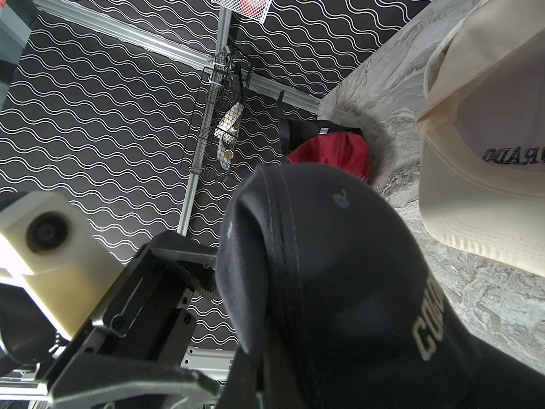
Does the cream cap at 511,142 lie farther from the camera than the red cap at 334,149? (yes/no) no
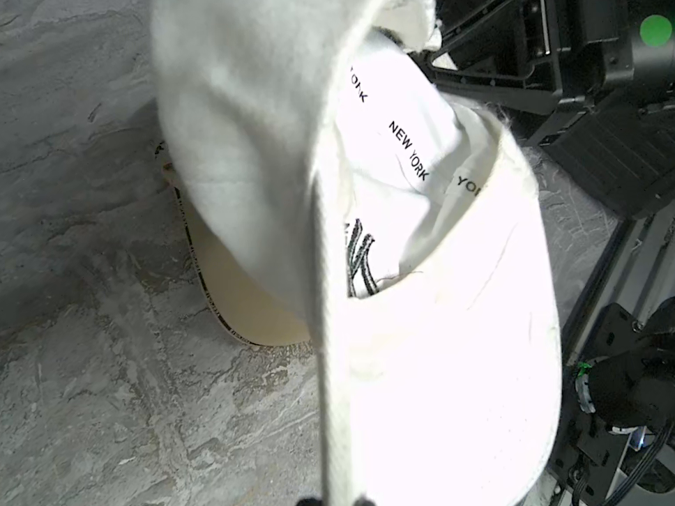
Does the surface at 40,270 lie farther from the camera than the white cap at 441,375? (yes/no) yes
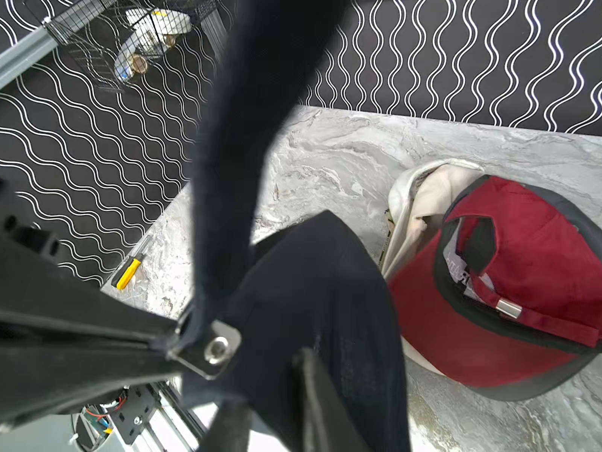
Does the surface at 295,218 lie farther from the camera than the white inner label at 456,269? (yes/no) yes
